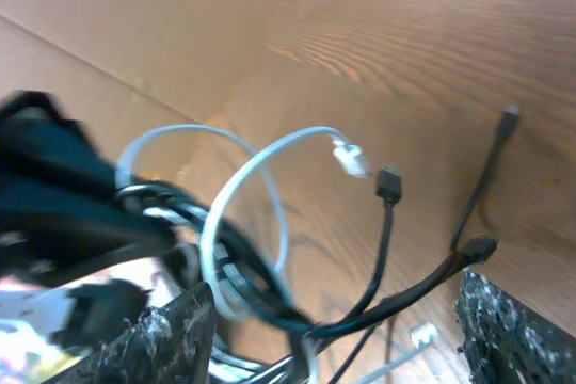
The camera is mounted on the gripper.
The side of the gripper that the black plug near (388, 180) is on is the right.
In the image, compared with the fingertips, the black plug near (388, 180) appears higher.
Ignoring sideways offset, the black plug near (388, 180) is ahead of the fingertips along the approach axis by 11.1 centimetres.
